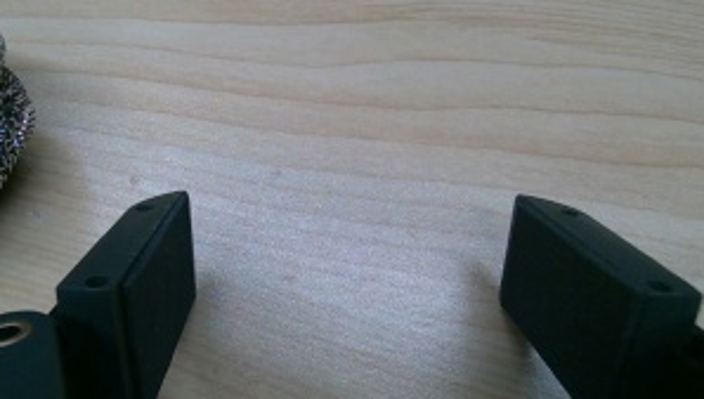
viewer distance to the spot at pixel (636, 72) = 145 mm
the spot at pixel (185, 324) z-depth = 95 mm
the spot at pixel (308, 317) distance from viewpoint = 103 mm
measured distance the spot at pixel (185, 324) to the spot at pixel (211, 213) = 28 mm
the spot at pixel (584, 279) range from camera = 74 mm
